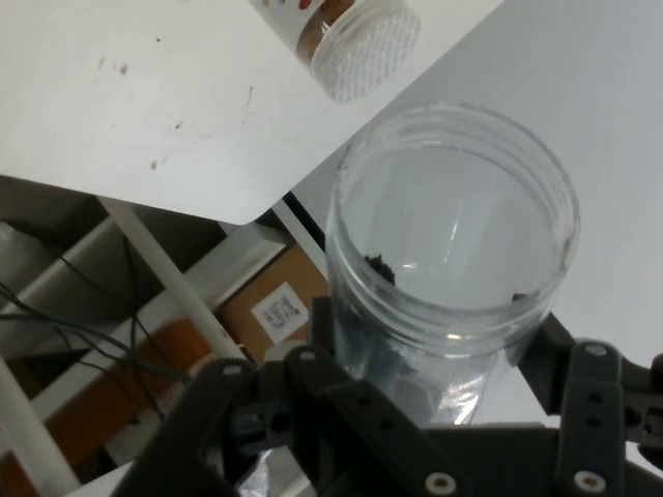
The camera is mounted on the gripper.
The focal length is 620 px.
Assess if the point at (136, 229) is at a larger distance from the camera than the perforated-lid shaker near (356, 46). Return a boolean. true
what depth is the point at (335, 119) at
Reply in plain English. From the lens, the point at (335, 119) is about 0.701 meters away.
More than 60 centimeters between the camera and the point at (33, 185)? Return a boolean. true
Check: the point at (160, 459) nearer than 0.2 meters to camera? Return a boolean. true
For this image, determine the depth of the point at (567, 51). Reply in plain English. The distance from the camera to the point at (567, 51) is 0.957 meters.
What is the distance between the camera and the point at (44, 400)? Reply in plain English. Along the camera's viewing axis, the point at (44, 400) is 1.261 meters out.
